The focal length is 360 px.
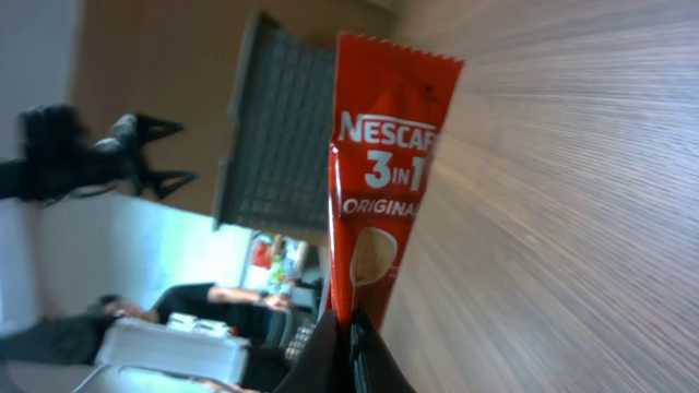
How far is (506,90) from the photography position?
1.068 feet

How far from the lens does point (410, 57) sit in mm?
79

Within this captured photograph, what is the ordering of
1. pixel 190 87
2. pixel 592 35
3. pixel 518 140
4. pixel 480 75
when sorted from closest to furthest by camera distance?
pixel 592 35 < pixel 518 140 < pixel 480 75 < pixel 190 87

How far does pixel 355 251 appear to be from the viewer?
8.5cm

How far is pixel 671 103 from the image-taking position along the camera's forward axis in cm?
18.3

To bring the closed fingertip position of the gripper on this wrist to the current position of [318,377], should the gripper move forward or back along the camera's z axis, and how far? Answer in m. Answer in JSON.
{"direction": "back", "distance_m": 0.035}

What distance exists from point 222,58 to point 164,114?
0.628ft

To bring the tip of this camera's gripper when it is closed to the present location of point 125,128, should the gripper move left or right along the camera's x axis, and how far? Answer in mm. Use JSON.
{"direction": "left", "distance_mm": 320}

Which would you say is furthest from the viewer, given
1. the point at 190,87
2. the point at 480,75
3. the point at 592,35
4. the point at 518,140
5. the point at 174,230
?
the point at 174,230

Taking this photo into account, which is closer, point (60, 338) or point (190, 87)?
point (60, 338)

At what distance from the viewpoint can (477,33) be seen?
40.7 centimetres

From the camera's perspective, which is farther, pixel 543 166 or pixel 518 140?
pixel 518 140

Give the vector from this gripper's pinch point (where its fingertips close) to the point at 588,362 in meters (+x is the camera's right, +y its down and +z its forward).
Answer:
(0.134, 0.057, 0.098)

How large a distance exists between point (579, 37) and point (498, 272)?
18.4 cm

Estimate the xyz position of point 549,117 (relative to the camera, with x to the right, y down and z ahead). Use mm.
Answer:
(154, -59, 265)

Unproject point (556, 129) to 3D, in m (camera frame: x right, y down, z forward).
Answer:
(0.152, -0.048, 0.255)

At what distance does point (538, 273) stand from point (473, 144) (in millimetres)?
160

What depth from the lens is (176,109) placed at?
2.757 ft

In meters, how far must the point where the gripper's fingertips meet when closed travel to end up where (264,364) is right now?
0.478

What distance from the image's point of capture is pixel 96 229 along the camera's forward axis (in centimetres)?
256.7

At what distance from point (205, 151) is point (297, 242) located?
1416 mm

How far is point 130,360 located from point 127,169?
0.273 meters

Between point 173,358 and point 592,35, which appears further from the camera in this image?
point 173,358

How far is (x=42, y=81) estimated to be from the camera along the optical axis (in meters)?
2.266

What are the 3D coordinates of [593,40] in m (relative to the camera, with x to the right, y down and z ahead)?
(0.170, -0.106, 0.240)

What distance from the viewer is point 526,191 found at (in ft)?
0.886

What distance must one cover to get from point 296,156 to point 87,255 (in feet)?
8.900
